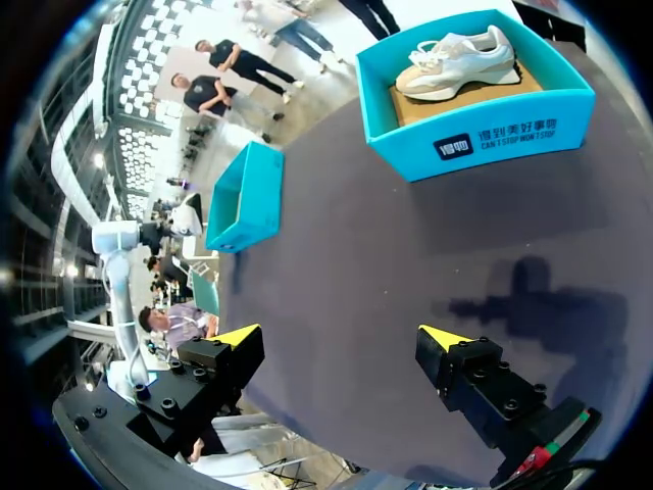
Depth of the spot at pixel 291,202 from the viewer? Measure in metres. 0.610 metres.
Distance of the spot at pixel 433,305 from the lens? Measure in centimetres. 32.0 centimetres.
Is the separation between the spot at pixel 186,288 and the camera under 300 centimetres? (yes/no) No.
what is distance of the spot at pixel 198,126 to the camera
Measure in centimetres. 480.7 centimetres.
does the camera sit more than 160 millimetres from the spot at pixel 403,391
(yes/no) Yes.
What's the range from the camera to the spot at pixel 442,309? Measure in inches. 12.1 inches.
